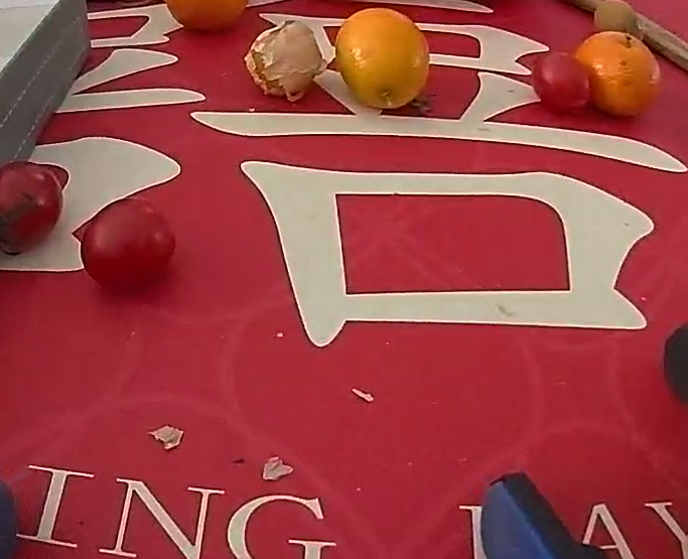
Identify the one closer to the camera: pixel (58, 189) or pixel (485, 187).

pixel (58, 189)

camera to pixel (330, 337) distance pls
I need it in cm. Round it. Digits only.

15

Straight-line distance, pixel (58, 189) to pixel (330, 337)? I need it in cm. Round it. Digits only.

8

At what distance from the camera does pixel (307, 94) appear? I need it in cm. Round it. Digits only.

22

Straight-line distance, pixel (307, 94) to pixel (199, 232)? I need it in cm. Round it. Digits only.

8

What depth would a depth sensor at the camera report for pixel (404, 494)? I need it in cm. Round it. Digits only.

12

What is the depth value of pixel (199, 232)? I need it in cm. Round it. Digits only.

16

